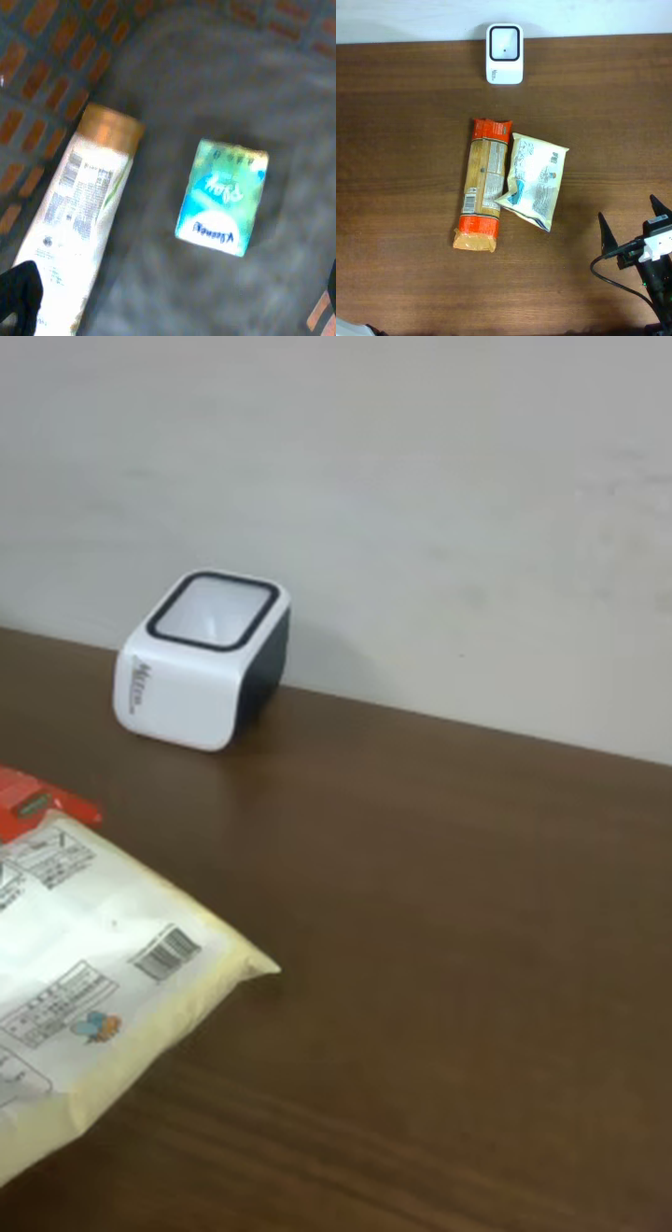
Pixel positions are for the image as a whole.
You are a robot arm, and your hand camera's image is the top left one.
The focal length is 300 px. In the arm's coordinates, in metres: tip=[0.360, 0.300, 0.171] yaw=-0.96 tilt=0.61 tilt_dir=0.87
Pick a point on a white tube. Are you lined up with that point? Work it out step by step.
White tube: at (79, 205)
Going straight down, the gripper lands at: (217, 239)
Offset right in the picture ≈ -0.101 m
Offset up in the picture ≈ 0.023 m
Picture right, in the arm's axes = (cos(yaw), sin(yaw)) = (cos(-0.96), sin(-0.96)) = (0.574, -0.819)
Picture up, in the arm's axes = (-sin(yaw), cos(yaw)) = (0.819, 0.574)
Move = offset right * picture right + offset up * picture up = -0.101 * (0.574, -0.819) + 0.023 * (0.819, 0.574) = (-0.039, 0.096) m
New position = tip + move = (0.360, 0.300) + (-0.039, 0.096) = (0.321, 0.396) m
Length of the move = sqrt((-0.039)^2 + 0.096^2) = 0.104 m
Lined up (within 0.02 m)? 0.104 >= 0.02, so no
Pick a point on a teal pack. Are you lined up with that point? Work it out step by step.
Teal pack: at (221, 198)
Going straight down, the gripper lands at: (217, 239)
Offset right in the picture ≈ 0.003 m
Offset up in the picture ≈ 0.029 m
Picture right, in the arm's axes = (cos(yaw), sin(yaw)) = (cos(-0.96), sin(-0.96)) = (0.574, -0.819)
Picture up, in the arm's axes = (-sin(yaw), cos(yaw)) = (0.819, 0.574)
Move = offset right * picture right + offset up * picture up = 0.003 * (0.574, -0.819) + 0.029 * (0.819, 0.574) = (0.025, 0.014) m
New position = tip + move = (0.360, 0.300) + (0.025, 0.014) = (0.385, 0.314) m
Length of the move = sqrt(0.025^2 + 0.014^2) = 0.029 m
Lined up (within 0.02 m)? 0.029 >= 0.02, so no
